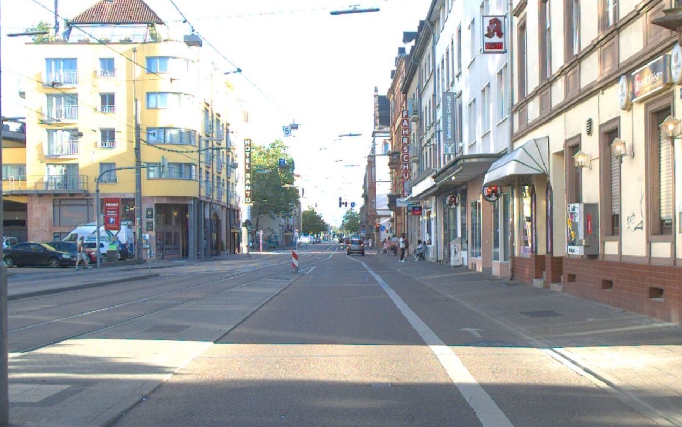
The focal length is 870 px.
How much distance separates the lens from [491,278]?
28926 millimetres

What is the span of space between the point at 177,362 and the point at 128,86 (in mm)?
64271

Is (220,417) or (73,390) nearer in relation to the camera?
(220,417)

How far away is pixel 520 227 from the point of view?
25984 mm

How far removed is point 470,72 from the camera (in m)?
35.7

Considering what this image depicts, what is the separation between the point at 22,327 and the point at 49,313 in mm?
3337

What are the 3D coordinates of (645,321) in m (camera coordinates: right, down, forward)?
(4.94, 1.66, 13.81)

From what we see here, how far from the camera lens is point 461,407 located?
776cm

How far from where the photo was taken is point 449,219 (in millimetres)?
44332

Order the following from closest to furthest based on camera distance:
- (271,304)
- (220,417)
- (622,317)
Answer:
(220,417), (622,317), (271,304)

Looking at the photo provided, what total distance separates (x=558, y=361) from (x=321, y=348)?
324 cm

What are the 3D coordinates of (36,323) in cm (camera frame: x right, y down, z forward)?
(-613, 212, 1772)

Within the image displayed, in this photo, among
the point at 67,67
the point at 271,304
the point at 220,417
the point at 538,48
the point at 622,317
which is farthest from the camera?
the point at 67,67

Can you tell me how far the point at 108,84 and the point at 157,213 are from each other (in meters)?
10.7

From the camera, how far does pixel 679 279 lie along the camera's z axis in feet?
42.9

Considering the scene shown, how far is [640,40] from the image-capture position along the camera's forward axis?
49.3ft

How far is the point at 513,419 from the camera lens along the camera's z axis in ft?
23.9

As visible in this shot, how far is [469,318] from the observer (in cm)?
1626

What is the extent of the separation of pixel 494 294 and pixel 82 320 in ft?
32.2

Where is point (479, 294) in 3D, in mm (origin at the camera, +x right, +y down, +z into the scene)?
(3609, 2011, 22380)

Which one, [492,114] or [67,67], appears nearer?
[492,114]

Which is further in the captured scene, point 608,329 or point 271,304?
point 271,304

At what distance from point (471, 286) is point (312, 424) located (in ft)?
62.4
